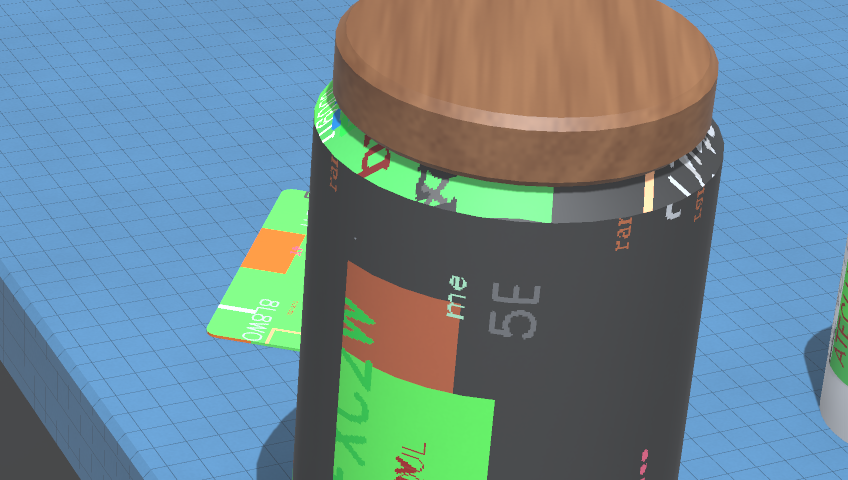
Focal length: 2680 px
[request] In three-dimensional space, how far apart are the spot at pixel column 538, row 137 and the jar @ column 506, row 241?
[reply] 0.9 inches.
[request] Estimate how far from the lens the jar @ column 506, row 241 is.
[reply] 20.4 inches.
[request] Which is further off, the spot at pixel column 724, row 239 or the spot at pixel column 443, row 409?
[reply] The spot at pixel column 724, row 239.
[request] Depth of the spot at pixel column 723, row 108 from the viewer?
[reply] 32.9 inches.
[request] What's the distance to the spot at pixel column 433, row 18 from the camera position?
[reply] 21.7 inches.
